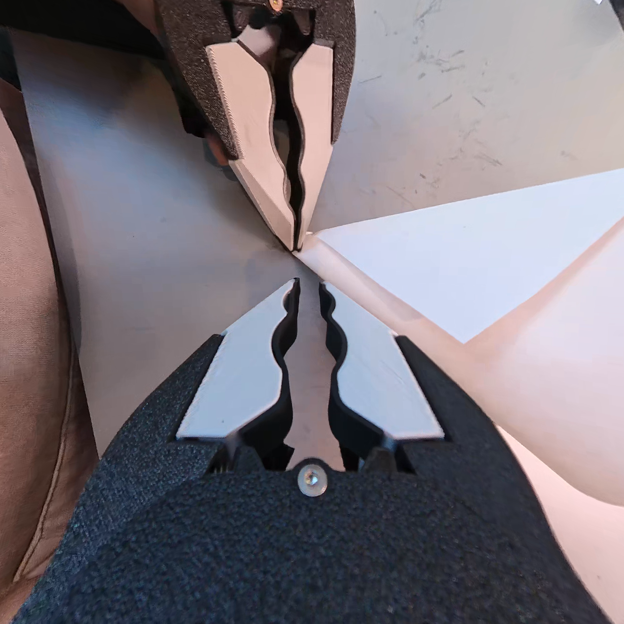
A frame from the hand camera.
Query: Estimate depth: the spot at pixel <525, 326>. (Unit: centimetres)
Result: approx. 21.4cm
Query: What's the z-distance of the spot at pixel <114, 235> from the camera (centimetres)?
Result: approx. 16.6cm
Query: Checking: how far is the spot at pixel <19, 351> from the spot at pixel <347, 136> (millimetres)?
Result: approx. 245mm
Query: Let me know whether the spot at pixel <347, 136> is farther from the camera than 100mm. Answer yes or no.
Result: yes
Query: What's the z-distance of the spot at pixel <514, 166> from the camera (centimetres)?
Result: approx. 23.5cm
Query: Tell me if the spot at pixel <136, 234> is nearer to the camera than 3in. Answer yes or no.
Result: no
